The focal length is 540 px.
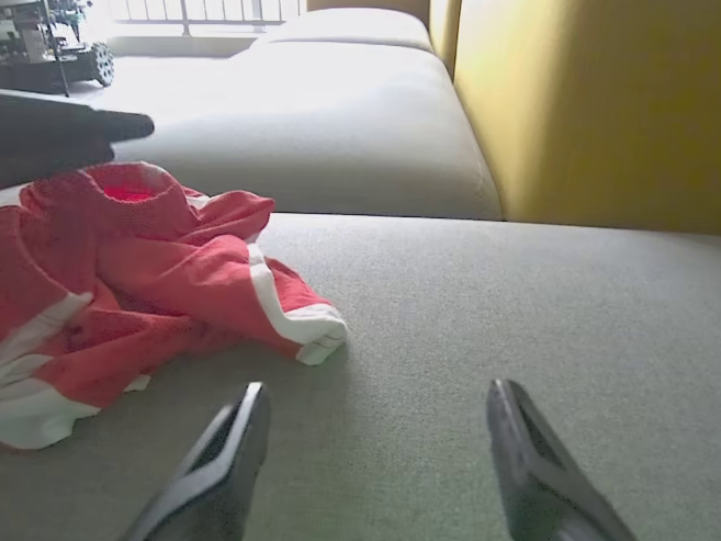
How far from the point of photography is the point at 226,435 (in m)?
0.09

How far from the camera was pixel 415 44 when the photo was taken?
1.75 metres

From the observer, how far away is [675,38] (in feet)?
1.68

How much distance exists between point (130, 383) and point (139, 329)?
0.080ft

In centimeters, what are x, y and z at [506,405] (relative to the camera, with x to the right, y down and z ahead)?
(2.6, 2.4, 9.3)

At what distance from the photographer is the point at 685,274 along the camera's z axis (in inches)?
14.73

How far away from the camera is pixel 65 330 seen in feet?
0.79

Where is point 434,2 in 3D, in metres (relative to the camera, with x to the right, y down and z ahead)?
(0.283, -1.015, 2.225)

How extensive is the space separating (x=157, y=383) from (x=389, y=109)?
698mm

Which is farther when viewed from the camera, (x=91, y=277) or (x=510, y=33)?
(x=510, y=33)

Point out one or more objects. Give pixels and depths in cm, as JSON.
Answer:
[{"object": "grey sofa seat", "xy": [652, 407], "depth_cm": 24.4}, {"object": "yellow back cushion", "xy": [686, 66], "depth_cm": 51.7}, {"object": "red garment", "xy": [82, 295], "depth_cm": 24.7}]

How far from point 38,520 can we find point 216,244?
14.2 centimetres

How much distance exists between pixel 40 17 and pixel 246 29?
140.1 centimetres

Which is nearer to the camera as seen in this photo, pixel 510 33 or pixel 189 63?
pixel 510 33

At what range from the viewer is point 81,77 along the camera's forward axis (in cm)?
289.1

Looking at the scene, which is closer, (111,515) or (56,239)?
(111,515)

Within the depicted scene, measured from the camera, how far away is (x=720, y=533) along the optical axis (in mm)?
187

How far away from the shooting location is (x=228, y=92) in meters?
0.95
